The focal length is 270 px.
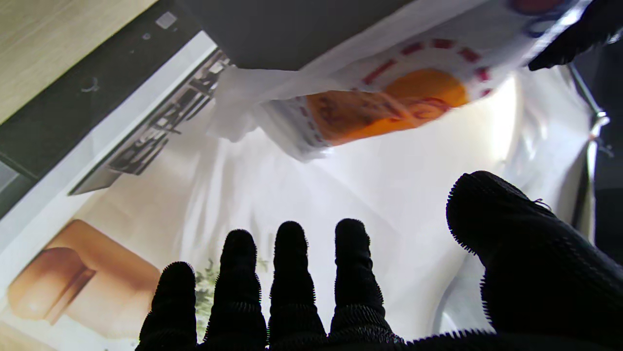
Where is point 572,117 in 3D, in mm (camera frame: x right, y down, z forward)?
(891, -196, 865)

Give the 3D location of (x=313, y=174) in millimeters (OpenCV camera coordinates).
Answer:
(16, -4, 402)

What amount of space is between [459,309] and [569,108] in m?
0.823

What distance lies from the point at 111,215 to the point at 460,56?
1.177 feet

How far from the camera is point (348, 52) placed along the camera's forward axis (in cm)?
10.6

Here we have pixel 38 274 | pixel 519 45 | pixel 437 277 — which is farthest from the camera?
pixel 437 277

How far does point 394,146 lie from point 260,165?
238mm

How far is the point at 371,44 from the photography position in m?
0.101

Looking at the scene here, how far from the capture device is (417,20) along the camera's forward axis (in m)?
0.089

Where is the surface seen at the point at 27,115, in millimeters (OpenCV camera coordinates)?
(-313, -70, 296)

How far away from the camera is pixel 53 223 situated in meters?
0.286

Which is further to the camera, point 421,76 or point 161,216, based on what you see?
point 161,216

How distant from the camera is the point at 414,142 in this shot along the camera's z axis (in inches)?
18.96

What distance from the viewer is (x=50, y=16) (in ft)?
0.801

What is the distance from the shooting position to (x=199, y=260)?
1.078 feet

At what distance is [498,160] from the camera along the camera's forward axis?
22.64 inches

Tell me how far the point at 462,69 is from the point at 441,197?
0.441m

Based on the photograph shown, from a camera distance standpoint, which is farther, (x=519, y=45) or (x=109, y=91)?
(x=109, y=91)

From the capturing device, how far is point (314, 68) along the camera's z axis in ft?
0.389

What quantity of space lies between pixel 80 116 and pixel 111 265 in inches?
7.09

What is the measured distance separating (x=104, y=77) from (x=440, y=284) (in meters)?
0.611

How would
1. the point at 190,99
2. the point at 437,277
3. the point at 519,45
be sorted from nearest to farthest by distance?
the point at 519,45
the point at 190,99
the point at 437,277

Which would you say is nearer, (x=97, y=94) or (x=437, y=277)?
(x=97, y=94)
